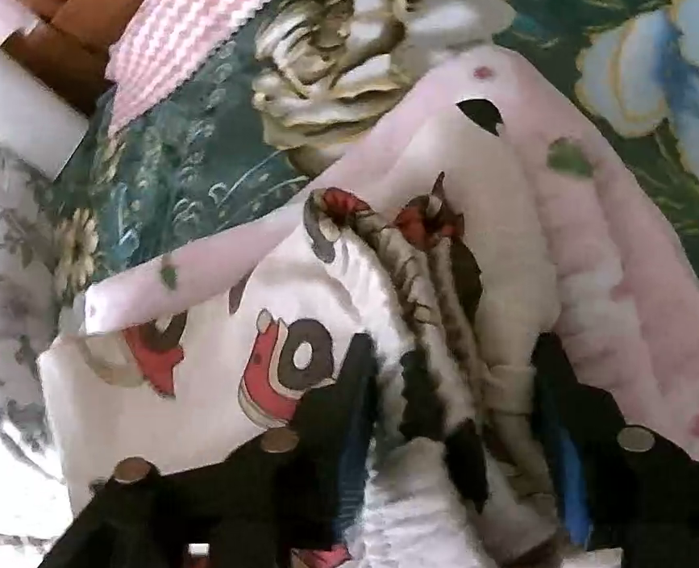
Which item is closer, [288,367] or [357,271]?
[357,271]

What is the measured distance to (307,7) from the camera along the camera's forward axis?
1.099 ft

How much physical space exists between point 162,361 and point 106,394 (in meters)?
0.03

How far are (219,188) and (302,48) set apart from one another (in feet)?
0.37

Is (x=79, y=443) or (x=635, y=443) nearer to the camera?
(x=635, y=443)

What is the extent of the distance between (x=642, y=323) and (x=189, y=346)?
0.15 m

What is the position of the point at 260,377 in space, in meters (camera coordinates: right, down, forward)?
(-0.029, 0.030, 0.155)

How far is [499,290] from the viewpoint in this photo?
108 millimetres

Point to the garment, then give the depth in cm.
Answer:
(422, 312), 10.6 cm

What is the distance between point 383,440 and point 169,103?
1.242 ft

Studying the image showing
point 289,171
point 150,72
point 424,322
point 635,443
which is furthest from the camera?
point 150,72

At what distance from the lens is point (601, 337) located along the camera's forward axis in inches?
4.24

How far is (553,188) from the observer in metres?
0.12

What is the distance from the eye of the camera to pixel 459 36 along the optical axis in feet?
0.83

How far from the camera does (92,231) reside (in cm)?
40.0

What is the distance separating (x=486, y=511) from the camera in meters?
0.09

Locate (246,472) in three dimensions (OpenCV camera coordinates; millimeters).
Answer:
(-19, 32, 80)

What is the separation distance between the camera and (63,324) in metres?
0.40
